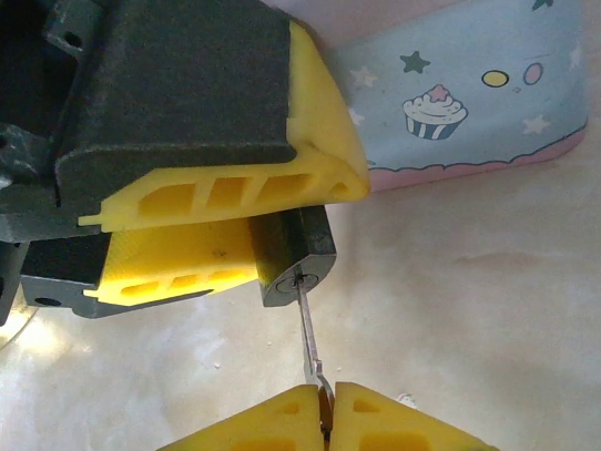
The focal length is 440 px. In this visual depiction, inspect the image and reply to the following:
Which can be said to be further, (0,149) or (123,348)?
(123,348)

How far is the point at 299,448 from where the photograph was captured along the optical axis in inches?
2.55

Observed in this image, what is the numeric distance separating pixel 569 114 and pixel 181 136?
10.1cm

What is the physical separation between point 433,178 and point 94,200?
10.3 cm

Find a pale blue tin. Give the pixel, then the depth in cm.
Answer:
(464, 84), 11.0 cm

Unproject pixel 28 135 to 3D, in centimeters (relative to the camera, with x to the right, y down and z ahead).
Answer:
(-4.4, -1.4, 7.2)

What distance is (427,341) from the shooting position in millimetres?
117

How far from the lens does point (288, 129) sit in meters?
0.08

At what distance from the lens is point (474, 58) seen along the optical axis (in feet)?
0.34

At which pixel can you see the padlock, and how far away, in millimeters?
(303, 267), 102 millimeters

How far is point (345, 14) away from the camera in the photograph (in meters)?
0.10

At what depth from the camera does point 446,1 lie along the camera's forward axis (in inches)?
3.74

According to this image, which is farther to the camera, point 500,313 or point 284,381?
point 284,381

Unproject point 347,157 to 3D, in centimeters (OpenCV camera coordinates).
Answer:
(1.0, -1.4, 9.4)

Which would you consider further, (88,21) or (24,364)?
(24,364)

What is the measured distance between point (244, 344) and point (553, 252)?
0.333ft

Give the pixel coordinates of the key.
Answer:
(309, 335)

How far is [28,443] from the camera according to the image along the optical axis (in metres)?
0.19

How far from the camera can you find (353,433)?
69 mm
